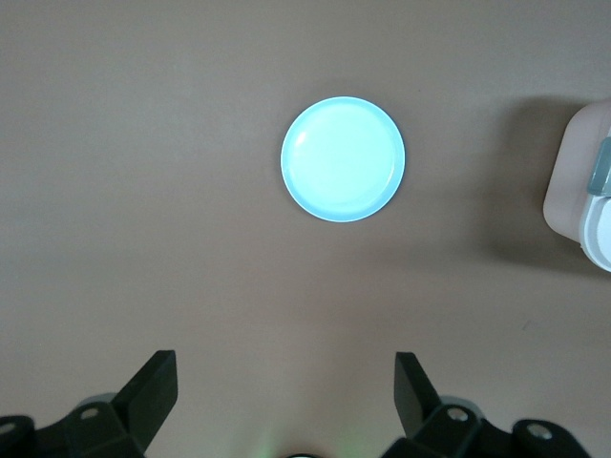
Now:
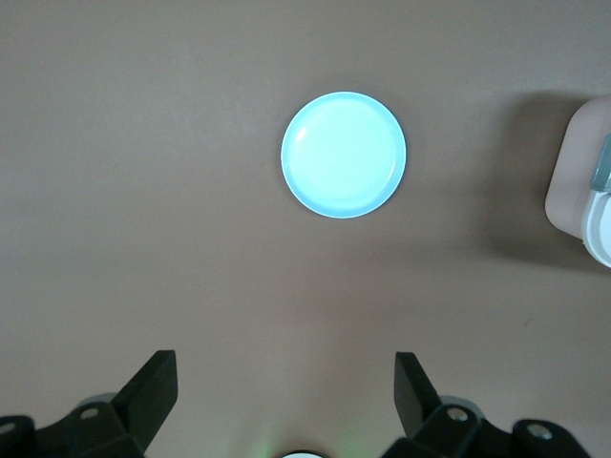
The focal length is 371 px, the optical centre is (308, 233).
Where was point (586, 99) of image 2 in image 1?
[583, 104]
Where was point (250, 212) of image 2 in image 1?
[250, 216]
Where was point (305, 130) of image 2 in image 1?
[304, 134]
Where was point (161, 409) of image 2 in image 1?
on the gripper
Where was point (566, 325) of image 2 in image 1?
[565, 329]
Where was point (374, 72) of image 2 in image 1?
[373, 78]
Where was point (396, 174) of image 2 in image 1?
[395, 178]
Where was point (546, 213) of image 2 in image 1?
[544, 217]
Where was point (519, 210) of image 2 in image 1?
[518, 214]
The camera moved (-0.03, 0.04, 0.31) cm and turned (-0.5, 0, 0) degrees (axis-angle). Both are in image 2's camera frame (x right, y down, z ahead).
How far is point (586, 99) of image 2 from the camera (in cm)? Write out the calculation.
Same point in image 1: (583, 104)
Lens distortion: small
Without the rotation = (583, 104) rotated by (0.5, 0, 0) degrees = (584, 100)
Parallax in x = 584 - 586 = -2 px, too small to triangulate
Estimated depth: about 53.2 cm
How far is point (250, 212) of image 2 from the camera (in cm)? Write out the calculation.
Same point in image 1: (250, 216)
Lens distortion: small
Without the rotation = (250, 216) rotated by (0.5, 0, 0) degrees = (250, 213)
Parallax in y = 213 - 212 = 1 px, too small to triangulate
Estimated depth: about 59.9 cm
